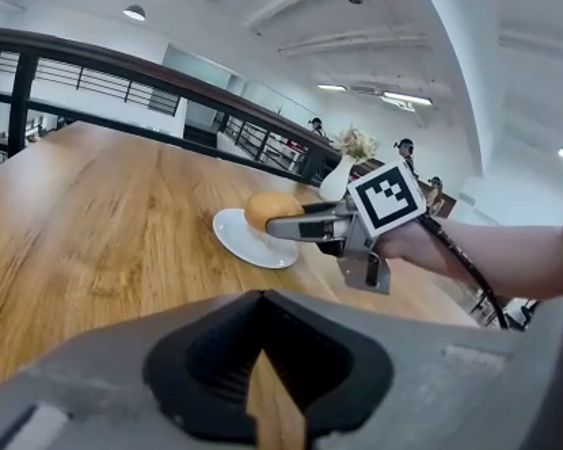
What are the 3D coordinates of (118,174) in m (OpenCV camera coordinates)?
(-0.298, -0.084, 0.298)

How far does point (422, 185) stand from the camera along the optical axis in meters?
4.139

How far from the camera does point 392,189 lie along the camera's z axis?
211mm

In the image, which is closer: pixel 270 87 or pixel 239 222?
pixel 239 222

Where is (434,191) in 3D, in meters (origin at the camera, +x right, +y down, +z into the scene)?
(3.141, -0.554, 3.735)

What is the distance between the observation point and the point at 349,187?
22.5 cm

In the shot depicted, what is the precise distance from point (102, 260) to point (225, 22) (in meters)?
6.321

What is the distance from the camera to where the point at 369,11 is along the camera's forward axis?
6.873 ft

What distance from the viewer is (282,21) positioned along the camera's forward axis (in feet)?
10.476

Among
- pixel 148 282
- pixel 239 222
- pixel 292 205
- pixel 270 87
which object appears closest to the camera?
pixel 148 282

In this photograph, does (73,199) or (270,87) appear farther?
(270,87)

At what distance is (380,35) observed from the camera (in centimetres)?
246.0

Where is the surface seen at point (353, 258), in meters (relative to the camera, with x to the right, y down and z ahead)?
(0.090, 0.043, 0.260)

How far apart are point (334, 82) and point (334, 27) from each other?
170.1cm

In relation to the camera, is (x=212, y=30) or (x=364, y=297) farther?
(x=212, y=30)

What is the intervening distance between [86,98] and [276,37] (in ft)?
16.693

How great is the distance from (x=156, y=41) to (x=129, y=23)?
893 mm

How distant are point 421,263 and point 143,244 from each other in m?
0.352

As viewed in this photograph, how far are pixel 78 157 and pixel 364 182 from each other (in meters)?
0.479

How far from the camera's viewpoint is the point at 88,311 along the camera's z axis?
12.9 centimetres

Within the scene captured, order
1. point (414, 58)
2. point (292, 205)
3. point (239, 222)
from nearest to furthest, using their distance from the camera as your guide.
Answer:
point (292, 205), point (239, 222), point (414, 58)

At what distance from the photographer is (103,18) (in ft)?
7.357

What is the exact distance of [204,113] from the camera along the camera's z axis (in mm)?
5077
